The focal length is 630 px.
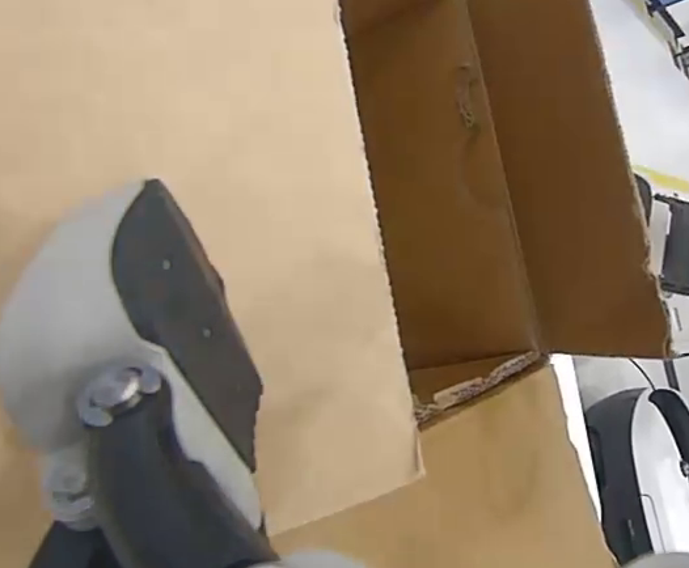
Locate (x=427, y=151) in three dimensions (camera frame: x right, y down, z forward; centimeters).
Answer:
(4.9, -7.9, 36.8)

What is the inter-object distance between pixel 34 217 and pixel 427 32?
0.27 metres

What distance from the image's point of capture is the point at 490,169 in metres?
0.34

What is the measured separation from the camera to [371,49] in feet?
1.29

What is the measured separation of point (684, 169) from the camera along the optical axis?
4.41 meters

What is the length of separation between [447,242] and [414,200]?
3.5cm

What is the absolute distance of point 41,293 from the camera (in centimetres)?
9.5

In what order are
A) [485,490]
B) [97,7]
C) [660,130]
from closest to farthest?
[97,7], [485,490], [660,130]

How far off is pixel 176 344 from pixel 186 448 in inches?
0.64

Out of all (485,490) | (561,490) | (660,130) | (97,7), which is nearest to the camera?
(97,7)

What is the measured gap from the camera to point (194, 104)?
17.3 centimetres

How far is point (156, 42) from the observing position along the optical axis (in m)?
0.17

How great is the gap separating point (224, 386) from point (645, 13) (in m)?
5.60

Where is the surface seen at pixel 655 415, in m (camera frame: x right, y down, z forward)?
(0.972, 0.430, 1.887)

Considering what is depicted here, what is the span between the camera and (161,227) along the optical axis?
110 mm

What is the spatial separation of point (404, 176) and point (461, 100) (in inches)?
2.40

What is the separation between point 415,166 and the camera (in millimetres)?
375

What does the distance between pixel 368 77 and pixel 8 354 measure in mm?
341

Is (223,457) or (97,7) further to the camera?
(97,7)

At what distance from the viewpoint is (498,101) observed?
1.094 ft

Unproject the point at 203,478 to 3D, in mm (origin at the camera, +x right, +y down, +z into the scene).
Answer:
(-16, 23, 82)

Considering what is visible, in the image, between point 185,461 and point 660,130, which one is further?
point 660,130

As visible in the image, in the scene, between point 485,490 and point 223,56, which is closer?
point 223,56
